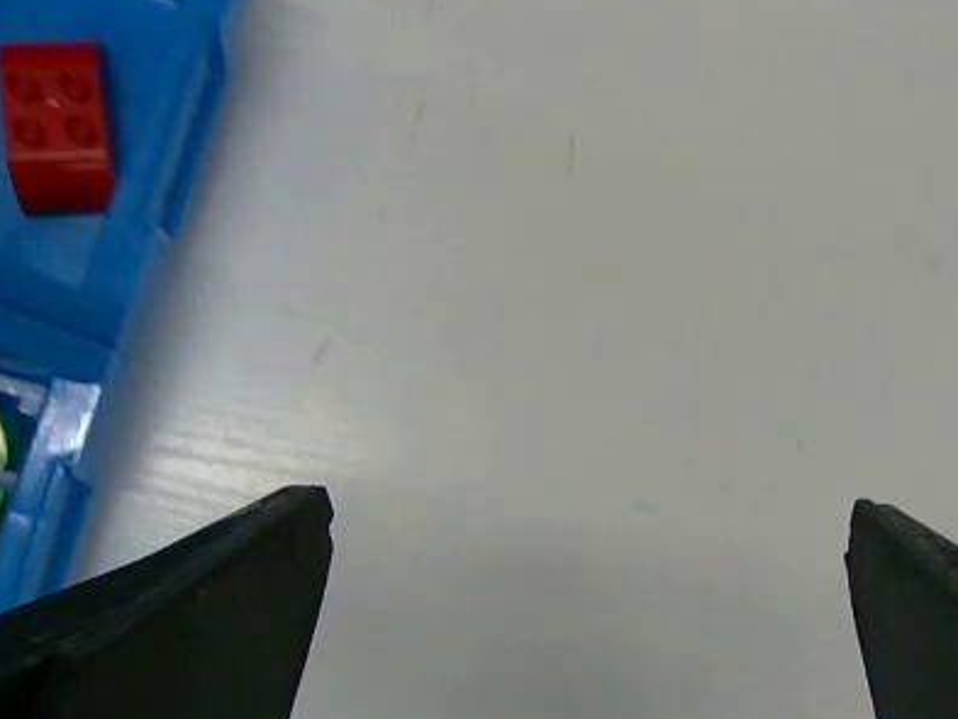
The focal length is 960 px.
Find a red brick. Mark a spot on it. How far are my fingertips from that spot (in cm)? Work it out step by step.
Where the fingertips would meet: at (582, 516), depth: about 14.9 cm
Red brick: at (57, 125), depth: about 32.6 cm
Forward = object depth - fingertip depth = 32.6 - 14.9 = 17.7 cm
Right of the fingertips: about -18.8 cm
Down from the fingertips: about -11.4 cm
Distance = sqrt(forward^2 + right^2 + down^2) = sqrt(17.7^2 + (-18.8)^2 + (-11.4)^2) = 28.2 cm
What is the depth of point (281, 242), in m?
0.37
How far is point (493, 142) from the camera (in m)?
0.40
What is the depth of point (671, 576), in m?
0.40
